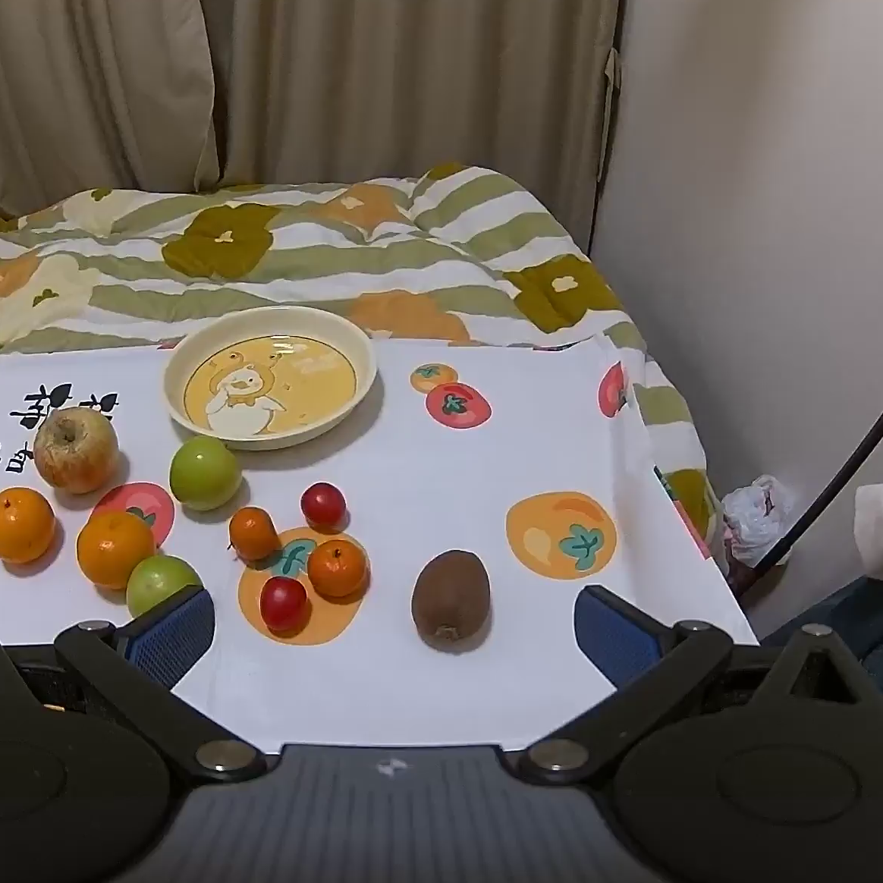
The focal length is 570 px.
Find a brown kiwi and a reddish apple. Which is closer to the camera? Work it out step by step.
Brown kiwi: pixel (451, 601), depth ≈ 33.6 cm
Reddish apple: pixel (76, 450), depth ≈ 39.0 cm
Depths: 33.6 < 39.0
Closer: brown kiwi
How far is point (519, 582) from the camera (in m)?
0.385
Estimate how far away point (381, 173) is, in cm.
141.5
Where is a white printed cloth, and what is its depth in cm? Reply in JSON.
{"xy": [457, 491], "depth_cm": 44.3}
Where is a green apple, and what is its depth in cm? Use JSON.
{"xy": [205, 472], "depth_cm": 39.4}
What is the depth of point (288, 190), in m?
1.330
